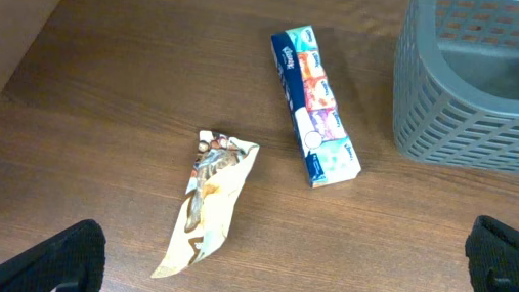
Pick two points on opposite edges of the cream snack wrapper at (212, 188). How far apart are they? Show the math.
Actual span ≈ 18.2 cm
Opposite edges: (186, 267), (230, 138)
Span in pixels = √((230 − 186)² + (267 − 138)²) = 136 px
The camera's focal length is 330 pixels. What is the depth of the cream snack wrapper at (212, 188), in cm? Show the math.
Distance = focal length × actual span / span in pixels = 330 × 18.2 / 136 = 44.2 cm
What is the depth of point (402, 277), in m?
0.47
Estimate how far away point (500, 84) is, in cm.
56.7
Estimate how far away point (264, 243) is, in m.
0.48
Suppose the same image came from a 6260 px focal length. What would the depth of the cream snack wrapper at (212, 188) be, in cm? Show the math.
Distance = focal length × actual span / span in pixels = 6260 × 18.2 / 136 = 837.7 cm
